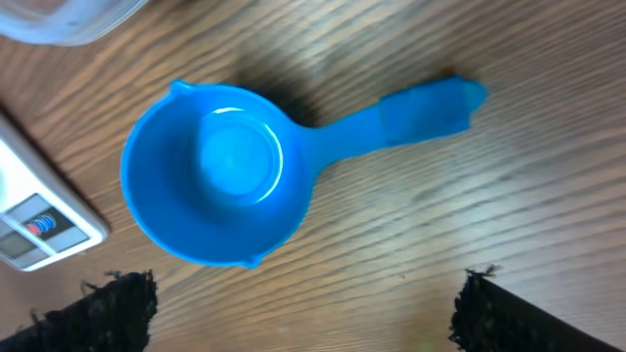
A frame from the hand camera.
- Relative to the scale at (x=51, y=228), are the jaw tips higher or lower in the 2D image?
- The jaw tips are lower in the 2D image.
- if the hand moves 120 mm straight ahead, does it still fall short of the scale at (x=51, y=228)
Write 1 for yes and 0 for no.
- 1
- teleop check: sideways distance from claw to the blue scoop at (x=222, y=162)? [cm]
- About 4.9 cm to the left.
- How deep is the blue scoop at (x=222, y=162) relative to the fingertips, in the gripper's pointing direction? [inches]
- The blue scoop at (x=222, y=162): 3.6 in.
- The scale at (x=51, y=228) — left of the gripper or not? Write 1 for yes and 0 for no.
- 1
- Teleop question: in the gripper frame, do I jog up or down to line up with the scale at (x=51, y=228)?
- Go down.
